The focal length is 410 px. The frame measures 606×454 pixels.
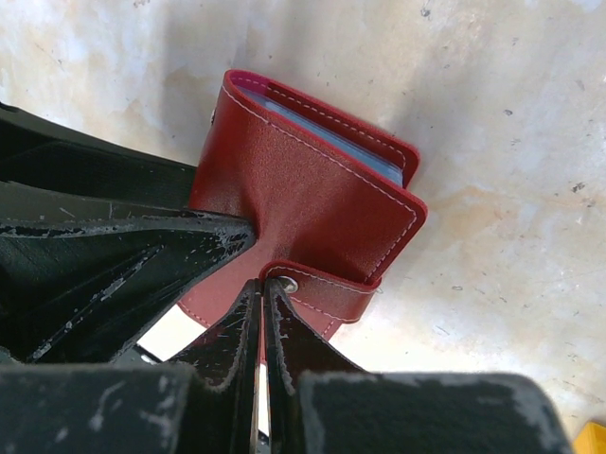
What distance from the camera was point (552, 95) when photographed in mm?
112

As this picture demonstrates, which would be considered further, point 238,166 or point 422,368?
point 422,368

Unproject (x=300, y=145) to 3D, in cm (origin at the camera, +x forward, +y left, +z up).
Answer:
(12.8, 0.1, 2.5)

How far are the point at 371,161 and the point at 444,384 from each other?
0.346ft

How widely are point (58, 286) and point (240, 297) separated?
53 millimetres

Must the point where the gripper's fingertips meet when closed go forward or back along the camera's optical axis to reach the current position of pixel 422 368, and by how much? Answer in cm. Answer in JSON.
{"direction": "forward", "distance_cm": 2.0}

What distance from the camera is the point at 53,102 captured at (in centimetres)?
19.9

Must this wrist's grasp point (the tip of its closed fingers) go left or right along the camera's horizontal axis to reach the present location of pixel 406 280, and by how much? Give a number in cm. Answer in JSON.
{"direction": "right", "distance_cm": 5.2}

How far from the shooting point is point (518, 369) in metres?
0.150

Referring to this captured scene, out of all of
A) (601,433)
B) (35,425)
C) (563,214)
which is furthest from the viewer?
(601,433)

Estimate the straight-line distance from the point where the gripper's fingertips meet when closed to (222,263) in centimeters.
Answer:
1.7

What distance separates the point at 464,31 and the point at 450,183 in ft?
0.144

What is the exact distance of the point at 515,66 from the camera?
0.113 m

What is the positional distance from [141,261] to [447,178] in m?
0.099

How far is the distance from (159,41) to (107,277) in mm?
96

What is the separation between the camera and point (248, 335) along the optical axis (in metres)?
0.092

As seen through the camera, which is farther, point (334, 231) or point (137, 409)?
point (334, 231)

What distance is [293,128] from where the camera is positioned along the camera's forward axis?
0.126 meters

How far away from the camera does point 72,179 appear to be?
5.27 inches

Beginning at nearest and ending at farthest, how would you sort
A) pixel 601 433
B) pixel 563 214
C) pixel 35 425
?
pixel 35 425 < pixel 563 214 < pixel 601 433

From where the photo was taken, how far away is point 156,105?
17.1 centimetres

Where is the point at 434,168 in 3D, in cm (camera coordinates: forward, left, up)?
(13.3, -4.1, 1.8)

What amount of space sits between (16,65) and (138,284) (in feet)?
0.510

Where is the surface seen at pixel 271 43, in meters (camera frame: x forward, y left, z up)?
(0.138, 0.011, 0.062)

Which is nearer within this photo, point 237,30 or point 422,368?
point 237,30

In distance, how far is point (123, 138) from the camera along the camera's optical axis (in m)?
0.187

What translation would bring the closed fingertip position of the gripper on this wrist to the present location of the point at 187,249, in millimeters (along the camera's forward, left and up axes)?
(-15, 24, 14)
